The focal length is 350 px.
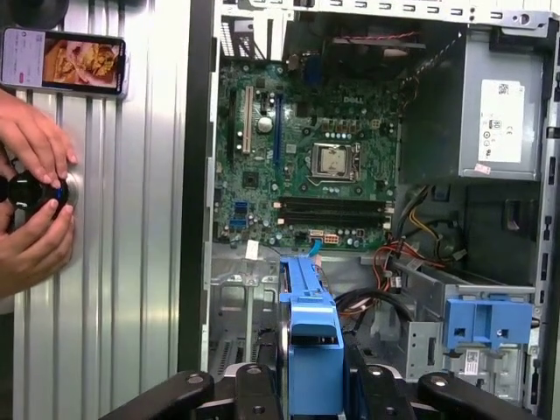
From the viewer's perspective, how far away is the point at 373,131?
1.548 ft

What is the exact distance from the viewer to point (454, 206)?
0.490 meters

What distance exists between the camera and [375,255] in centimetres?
46.5

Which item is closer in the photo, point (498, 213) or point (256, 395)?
point (256, 395)

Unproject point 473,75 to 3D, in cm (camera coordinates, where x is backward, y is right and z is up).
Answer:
(-32.9, 18.6, 13.3)

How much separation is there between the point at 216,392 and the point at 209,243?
214 millimetres

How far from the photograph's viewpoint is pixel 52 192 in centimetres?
43.7

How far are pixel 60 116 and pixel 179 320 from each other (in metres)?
0.352

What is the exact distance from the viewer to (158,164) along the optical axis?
0.476 metres

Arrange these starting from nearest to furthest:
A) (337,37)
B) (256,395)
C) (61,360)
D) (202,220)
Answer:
(256,395), (202,220), (337,37), (61,360)

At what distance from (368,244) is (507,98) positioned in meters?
0.234

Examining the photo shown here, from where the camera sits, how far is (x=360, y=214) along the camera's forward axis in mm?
471

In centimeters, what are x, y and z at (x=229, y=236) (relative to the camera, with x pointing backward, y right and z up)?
(-46.6, -6.7, -3.0)

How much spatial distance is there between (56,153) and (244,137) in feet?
0.795

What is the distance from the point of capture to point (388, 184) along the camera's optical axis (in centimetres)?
47.4

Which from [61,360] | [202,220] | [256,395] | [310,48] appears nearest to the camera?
[256,395]

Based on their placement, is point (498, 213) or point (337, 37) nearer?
point (337, 37)

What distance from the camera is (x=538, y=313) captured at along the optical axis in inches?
13.04

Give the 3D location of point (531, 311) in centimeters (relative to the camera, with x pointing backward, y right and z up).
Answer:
(-32.7, 24.0, -9.3)

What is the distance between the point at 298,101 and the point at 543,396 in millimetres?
422

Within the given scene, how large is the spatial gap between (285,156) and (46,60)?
34.1 cm

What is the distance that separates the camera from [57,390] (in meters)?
0.479

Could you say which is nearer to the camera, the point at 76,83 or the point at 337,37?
the point at 337,37
